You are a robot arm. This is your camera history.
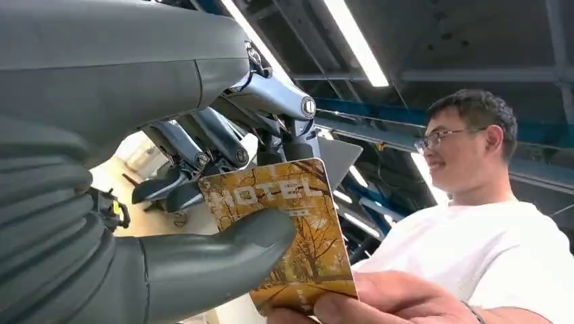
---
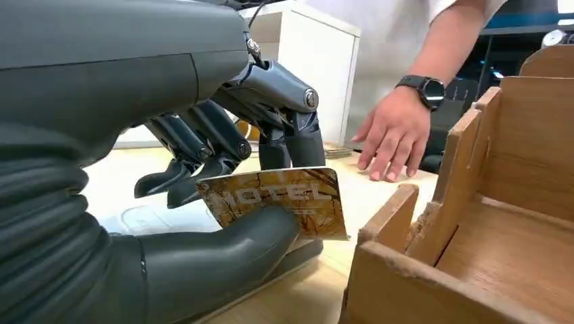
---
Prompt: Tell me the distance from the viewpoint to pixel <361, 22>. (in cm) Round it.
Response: 59cm

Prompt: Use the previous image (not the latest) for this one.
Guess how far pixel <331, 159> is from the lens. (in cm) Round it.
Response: 55cm

